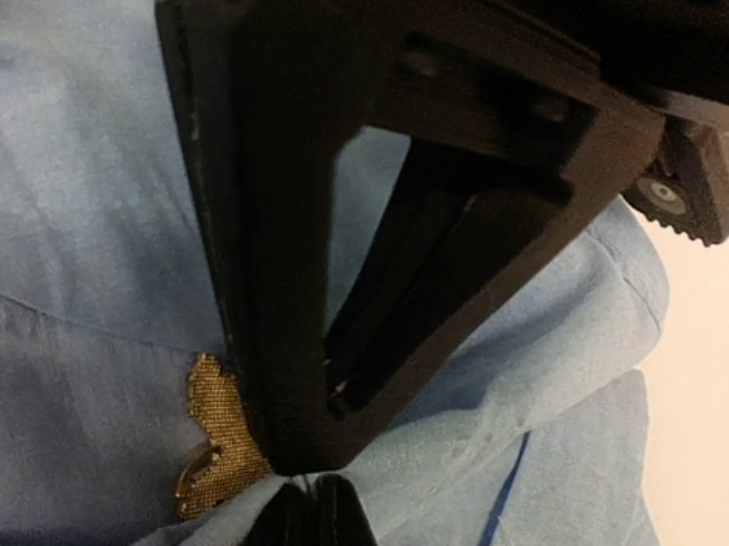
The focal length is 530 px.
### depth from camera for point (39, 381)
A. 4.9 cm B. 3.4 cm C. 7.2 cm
C. 7.2 cm

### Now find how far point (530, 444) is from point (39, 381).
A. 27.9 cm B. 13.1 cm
B. 13.1 cm

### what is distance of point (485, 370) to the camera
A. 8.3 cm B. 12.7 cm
B. 12.7 cm

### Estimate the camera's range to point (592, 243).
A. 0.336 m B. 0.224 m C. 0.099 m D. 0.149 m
D. 0.149 m

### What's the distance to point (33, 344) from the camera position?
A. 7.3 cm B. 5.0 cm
A. 7.3 cm

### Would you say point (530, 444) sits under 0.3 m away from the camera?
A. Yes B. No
A. Yes

